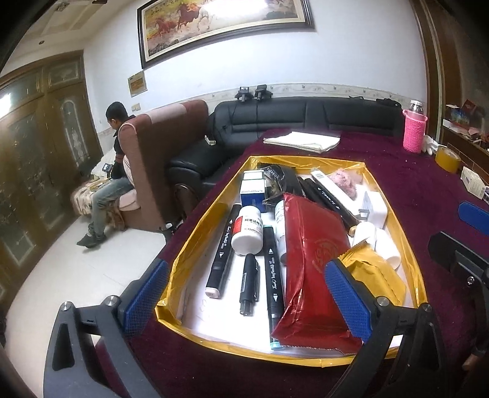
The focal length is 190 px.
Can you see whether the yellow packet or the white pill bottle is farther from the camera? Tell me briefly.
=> Probably the white pill bottle.
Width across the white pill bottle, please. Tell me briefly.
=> roughly 3.2 centimeters
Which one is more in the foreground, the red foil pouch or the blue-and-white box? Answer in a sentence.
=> The red foil pouch is closer.
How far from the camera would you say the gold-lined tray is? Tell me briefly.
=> Around 18.6 centimeters.
